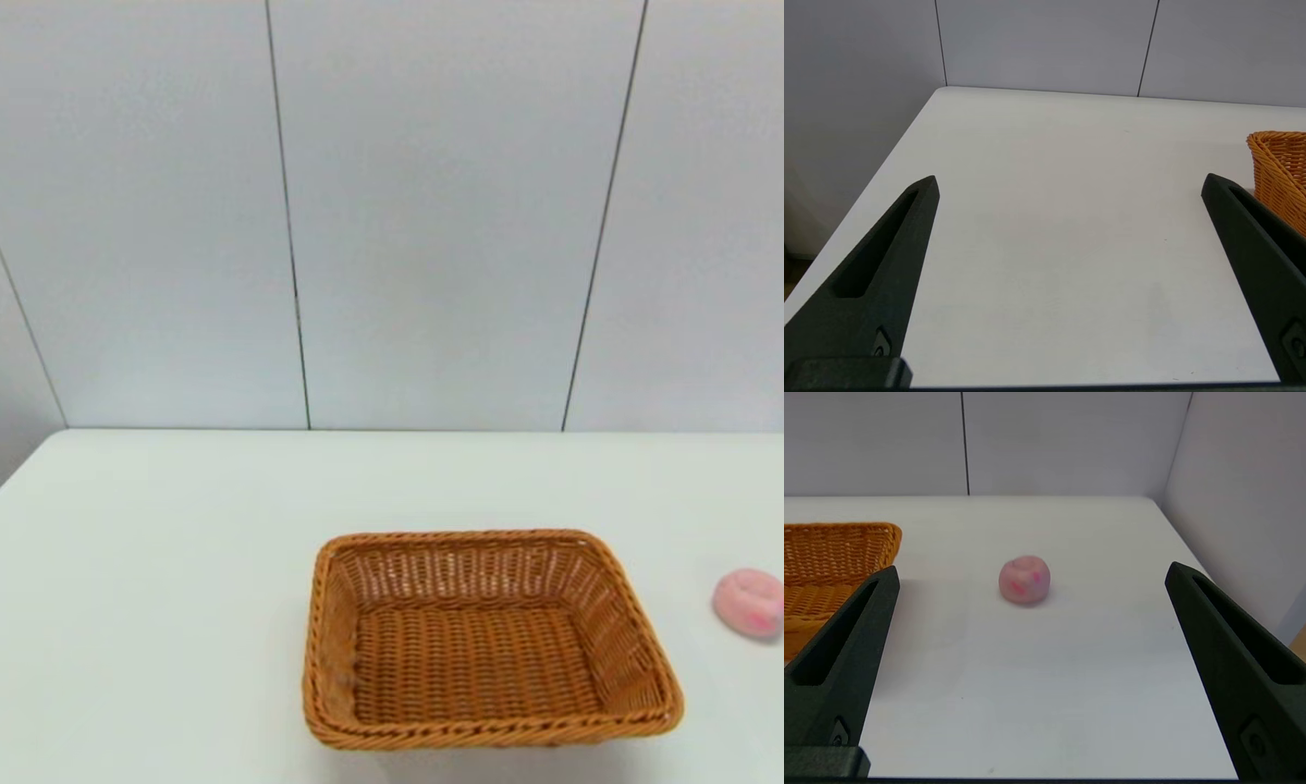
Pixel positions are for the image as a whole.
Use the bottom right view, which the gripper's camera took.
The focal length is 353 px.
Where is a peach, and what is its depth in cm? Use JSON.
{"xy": [1024, 579], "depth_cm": 40.7}
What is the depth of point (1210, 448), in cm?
52.0
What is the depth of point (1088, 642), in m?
0.38
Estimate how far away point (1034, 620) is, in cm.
41.1
